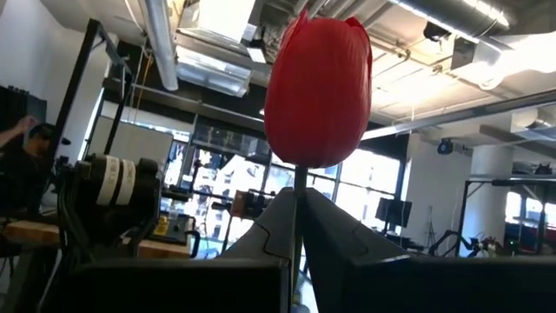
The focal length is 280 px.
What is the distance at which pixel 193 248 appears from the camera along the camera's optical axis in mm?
1477

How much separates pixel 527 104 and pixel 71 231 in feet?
10.595

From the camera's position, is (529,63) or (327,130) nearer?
(327,130)

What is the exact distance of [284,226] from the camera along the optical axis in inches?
2.87

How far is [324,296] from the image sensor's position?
0.077m

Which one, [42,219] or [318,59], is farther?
[42,219]

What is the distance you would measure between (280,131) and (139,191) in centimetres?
26.0

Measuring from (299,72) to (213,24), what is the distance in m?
2.828

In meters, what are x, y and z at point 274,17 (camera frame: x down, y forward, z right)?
(-1.371, 2.843, -0.022)

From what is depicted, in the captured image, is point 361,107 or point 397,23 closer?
point 361,107

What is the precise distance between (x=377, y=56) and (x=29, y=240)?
3442mm

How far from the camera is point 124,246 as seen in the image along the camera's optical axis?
0.282 metres

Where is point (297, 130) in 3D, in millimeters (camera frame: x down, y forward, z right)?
(-8, 95, 7)

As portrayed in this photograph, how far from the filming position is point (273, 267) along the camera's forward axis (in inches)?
1.38

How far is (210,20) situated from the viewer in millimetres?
2544

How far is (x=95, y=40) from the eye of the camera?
1.500 m

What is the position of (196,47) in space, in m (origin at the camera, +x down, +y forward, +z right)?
(-1.282, 3.399, -0.972)

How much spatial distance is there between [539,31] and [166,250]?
266.7cm

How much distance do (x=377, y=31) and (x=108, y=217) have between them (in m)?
3.215

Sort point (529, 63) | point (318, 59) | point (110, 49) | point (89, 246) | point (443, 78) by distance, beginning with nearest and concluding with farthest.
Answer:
point (318, 59), point (89, 246), point (110, 49), point (529, 63), point (443, 78)

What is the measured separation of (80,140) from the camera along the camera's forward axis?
12.187ft

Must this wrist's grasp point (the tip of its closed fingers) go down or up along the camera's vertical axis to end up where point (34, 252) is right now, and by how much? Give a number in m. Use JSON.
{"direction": "down", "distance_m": 0.410}

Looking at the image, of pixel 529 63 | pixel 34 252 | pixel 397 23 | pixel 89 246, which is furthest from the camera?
pixel 397 23

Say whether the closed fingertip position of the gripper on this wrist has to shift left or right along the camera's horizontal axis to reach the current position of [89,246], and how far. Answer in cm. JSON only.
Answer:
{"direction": "left", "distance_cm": 18.5}

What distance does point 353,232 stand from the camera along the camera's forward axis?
0.229 ft

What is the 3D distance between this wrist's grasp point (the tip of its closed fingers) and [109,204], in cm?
26.0

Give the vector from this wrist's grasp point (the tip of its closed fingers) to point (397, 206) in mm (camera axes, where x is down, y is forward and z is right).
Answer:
(681, 3603, 1580)
